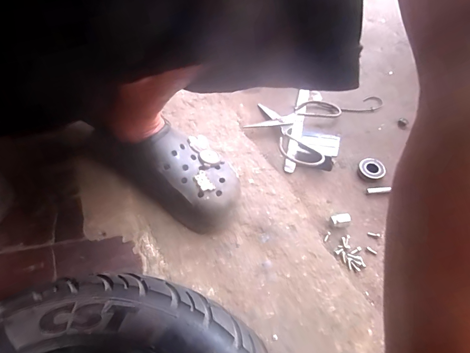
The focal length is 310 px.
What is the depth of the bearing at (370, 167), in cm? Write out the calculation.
Opposite edges: (357, 168), (386, 168)
True span ≈ 4.7 cm
Span in the image = 386 - 357 = 29 px
Distance = focal length · true span / span in the image = 310 · 4.7 / 29 = 50.2 cm
